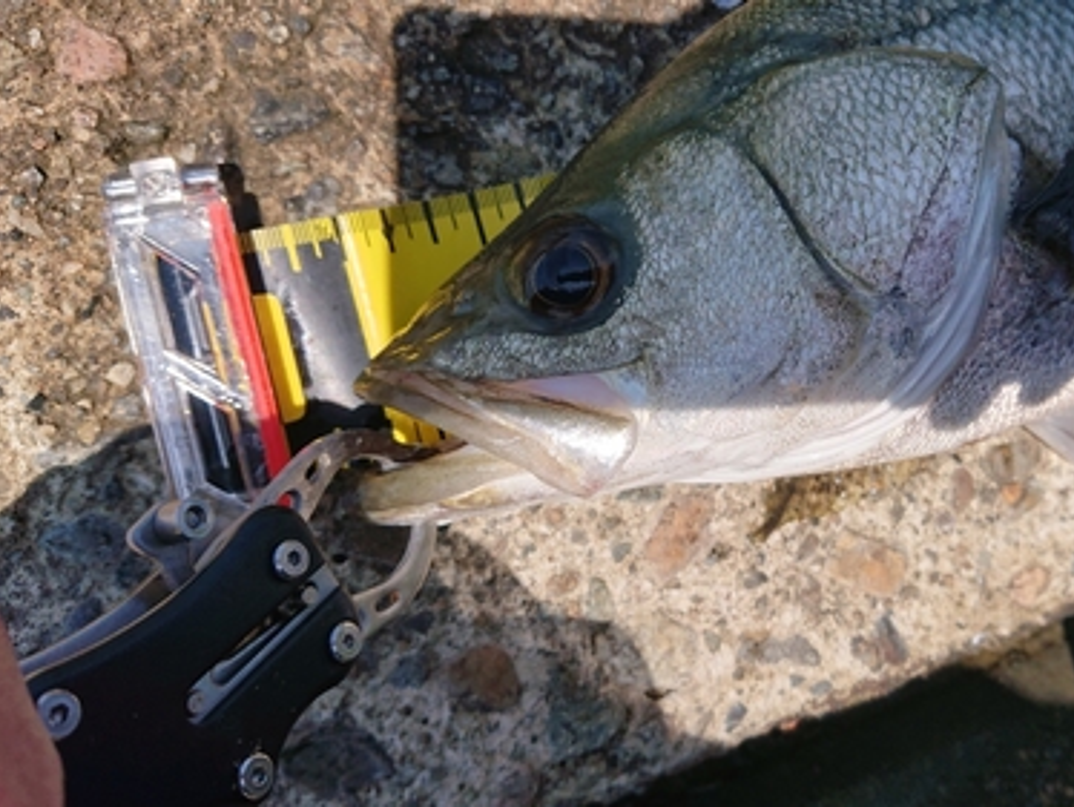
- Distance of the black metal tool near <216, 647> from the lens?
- 296 mm
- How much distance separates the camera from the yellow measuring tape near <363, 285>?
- 351 mm
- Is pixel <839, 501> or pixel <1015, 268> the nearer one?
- pixel <1015, 268>
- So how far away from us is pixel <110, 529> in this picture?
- 339 mm
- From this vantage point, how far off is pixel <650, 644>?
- 388 mm
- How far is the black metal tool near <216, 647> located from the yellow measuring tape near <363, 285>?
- 98 mm
